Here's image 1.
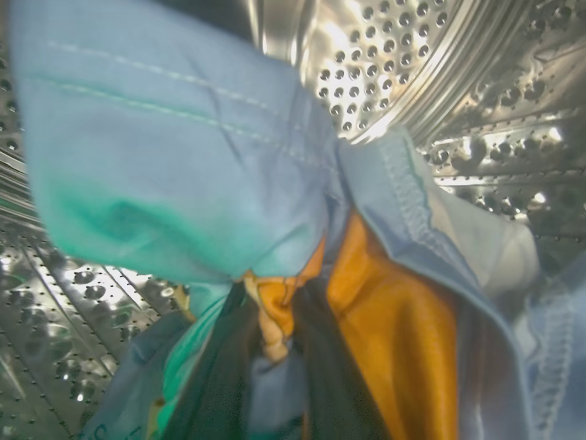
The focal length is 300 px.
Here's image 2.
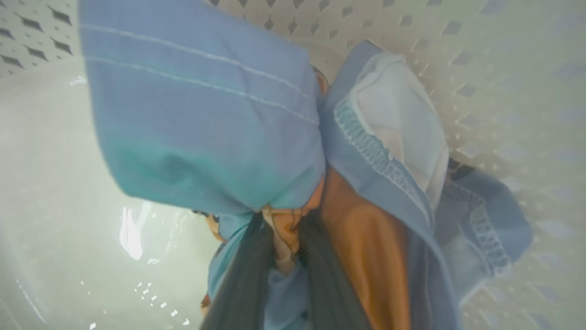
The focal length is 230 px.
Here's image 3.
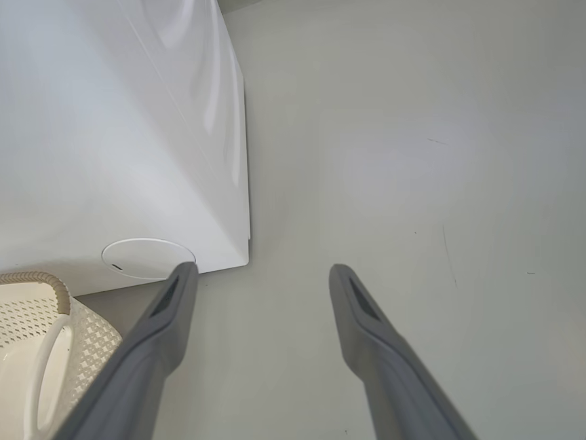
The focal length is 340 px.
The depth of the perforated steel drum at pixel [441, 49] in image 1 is 0.27 m.
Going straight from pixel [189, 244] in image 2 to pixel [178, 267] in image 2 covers 0.02 m.
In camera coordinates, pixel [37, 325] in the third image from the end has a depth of 0.20 m.
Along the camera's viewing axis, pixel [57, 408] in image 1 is 0.17 m out.
